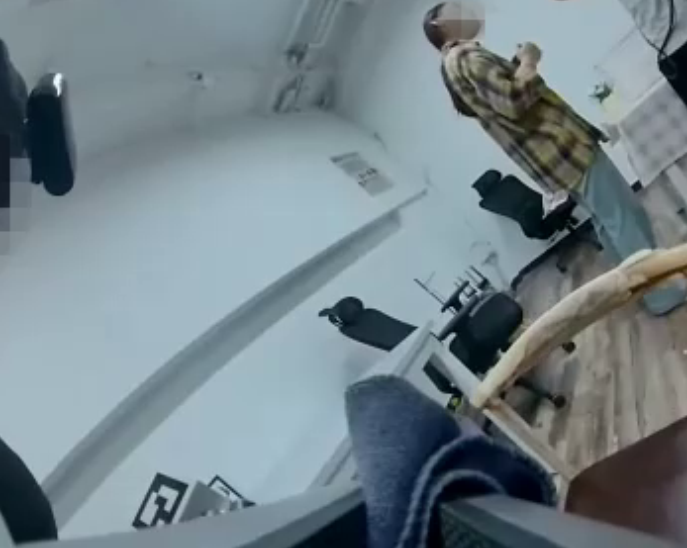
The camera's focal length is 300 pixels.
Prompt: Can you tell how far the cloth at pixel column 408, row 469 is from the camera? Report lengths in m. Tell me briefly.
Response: 0.07 m.

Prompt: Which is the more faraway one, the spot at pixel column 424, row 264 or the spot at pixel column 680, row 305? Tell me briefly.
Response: The spot at pixel column 424, row 264, by depth.

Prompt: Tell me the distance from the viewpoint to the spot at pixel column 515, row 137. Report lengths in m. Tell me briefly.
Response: Estimated at 0.98 m.

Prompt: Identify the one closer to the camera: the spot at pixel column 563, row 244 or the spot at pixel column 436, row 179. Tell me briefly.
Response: Should be the spot at pixel column 563, row 244.

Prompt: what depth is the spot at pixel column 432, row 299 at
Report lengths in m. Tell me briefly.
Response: It's about 2.33 m away.

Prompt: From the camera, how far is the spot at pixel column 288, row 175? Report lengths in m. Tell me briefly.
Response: Somewhere near 2.40 m.

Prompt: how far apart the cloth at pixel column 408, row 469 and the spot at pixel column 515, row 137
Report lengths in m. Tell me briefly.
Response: 1.23 m or so.

